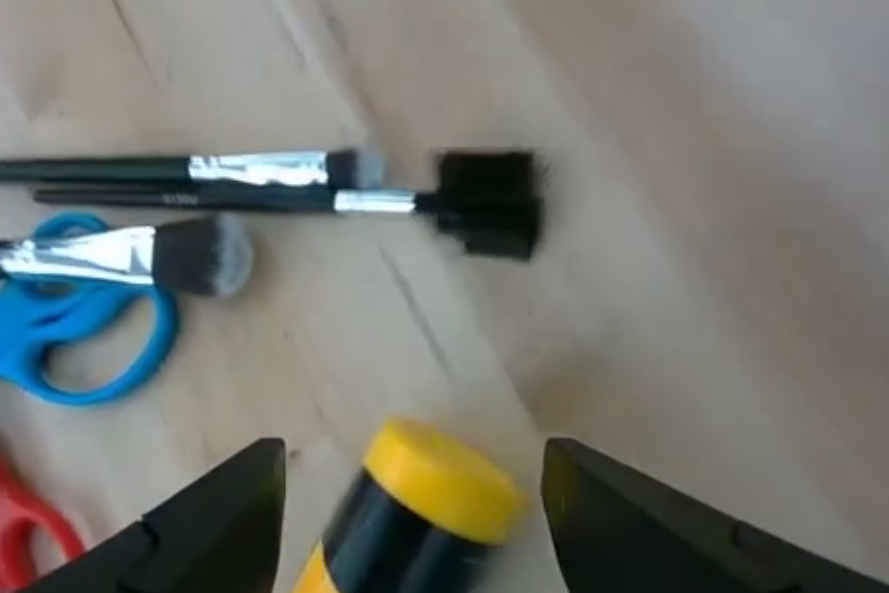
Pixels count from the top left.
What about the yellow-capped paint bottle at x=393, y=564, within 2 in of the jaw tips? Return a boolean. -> true
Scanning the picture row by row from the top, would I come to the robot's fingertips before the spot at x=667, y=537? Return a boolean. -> true
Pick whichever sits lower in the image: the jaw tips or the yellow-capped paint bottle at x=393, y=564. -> the yellow-capped paint bottle at x=393, y=564
